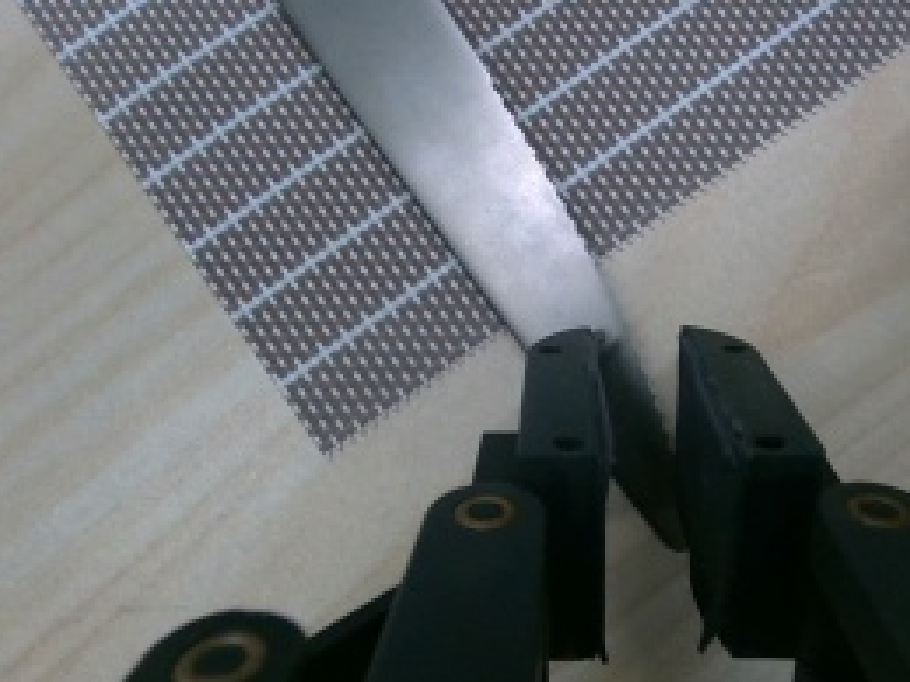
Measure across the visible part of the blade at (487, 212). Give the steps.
Actual span ≈ 1.7 cm
Edge pixels: (448, 240), (543, 175)
Span in pixels = sqrt((543 - 448)^2 + (240 - 175)^2) = 115 px
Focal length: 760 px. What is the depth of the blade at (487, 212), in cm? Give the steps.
Depth = focal length * actual span / span in pixels = 760 * 1.7 / 115 = 11.2 cm
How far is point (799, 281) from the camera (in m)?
0.115
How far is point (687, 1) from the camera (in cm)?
11.9
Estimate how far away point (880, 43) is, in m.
0.119
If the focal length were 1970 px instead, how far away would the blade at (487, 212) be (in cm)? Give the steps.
Depth = focal length * actual span / span in pixels = 1970 * 1.7 / 115 = 29.1 cm
